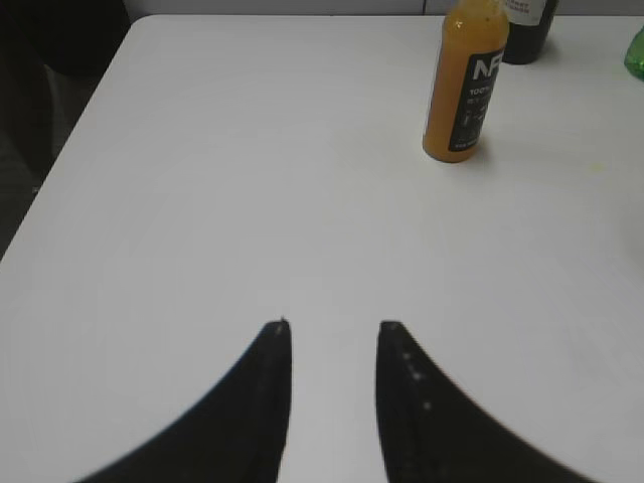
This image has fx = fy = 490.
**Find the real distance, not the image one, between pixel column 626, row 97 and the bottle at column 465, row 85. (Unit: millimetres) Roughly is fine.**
~216 millimetres

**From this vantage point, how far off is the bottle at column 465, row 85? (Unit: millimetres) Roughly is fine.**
Close to 365 millimetres.

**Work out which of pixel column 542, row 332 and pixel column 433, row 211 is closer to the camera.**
Closer: pixel column 542, row 332

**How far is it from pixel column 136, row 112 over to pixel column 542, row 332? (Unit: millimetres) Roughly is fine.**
About 421 millimetres apart.

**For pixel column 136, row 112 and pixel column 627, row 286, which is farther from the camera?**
Pixel column 136, row 112 lies farther out.

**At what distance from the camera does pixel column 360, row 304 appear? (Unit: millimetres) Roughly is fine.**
It's roughly 346 millimetres from the lens.

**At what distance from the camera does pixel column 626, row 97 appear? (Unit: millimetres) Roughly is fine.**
Roughly 475 millimetres.

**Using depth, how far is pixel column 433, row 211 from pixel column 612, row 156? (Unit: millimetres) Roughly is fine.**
~168 millimetres

